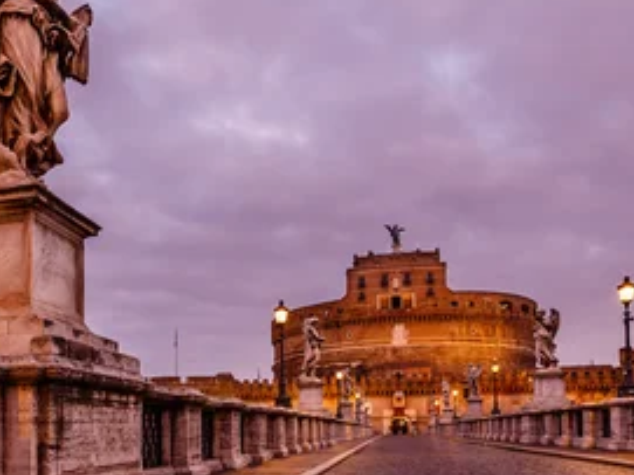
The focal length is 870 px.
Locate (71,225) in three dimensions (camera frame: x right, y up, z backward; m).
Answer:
(-2.31, 0.11, -7.96)

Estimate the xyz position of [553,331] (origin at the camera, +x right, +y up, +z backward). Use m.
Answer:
(9.17, -3.71, -35.86)

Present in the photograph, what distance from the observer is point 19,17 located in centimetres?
780

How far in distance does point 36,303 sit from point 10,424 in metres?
1.14

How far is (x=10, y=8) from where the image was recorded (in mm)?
7764

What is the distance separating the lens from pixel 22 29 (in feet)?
25.6

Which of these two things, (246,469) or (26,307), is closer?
(26,307)

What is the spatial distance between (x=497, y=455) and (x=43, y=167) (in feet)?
55.2

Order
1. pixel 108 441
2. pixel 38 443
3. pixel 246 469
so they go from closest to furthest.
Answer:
pixel 38 443
pixel 108 441
pixel 246 469

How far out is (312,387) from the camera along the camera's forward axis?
39.1 m

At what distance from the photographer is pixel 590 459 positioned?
17.4 metres

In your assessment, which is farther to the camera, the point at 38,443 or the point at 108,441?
the point at 108,441

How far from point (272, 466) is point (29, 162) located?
8.69 m

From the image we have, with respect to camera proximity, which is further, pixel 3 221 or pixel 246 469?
pixel 246 469

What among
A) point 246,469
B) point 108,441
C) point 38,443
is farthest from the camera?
point 246,469

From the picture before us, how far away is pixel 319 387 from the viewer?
130 feet

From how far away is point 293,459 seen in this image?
17.9m

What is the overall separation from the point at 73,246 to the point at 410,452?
18.4m

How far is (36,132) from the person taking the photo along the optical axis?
7.82m

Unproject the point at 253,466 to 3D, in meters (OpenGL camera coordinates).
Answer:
(-1.09, -3.89, -14.65)

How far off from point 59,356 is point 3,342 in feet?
1.65

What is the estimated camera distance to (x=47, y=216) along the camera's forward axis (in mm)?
7413

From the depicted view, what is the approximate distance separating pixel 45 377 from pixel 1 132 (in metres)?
2.66
